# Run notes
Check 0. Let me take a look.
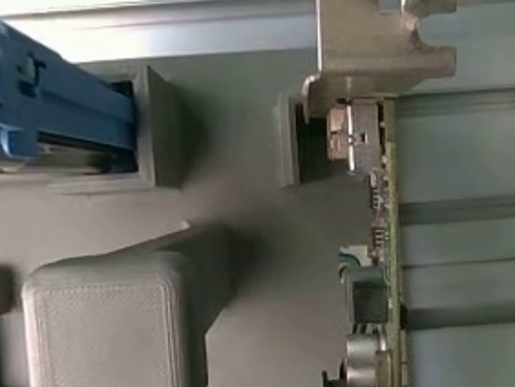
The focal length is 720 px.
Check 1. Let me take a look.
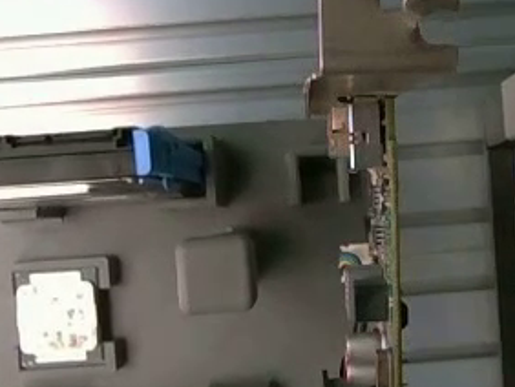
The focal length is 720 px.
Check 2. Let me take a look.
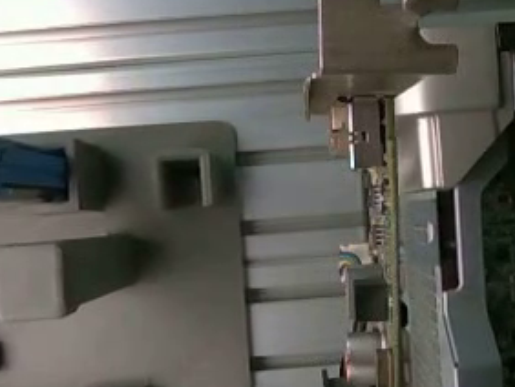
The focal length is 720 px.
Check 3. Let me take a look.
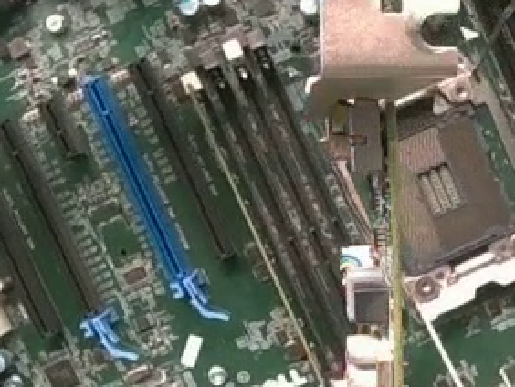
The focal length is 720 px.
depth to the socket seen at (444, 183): 0.30m
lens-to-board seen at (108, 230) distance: 0.31m
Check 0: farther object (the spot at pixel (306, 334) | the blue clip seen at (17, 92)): the spot at pixel (306, 334)
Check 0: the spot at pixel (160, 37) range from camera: 0.27m
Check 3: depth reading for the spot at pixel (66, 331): 0.32m
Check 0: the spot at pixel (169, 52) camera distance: 0.27m
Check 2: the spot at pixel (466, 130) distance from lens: 0.25m
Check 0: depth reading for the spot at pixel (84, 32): 0.27m
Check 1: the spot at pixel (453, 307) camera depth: 0.41m
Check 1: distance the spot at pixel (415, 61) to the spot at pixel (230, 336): 0.30m
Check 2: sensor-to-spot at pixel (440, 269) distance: 0.26m
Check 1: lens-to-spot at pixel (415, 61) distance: 0.13m
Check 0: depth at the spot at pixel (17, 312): 0.27m
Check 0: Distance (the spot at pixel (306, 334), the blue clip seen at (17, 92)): 0.16m
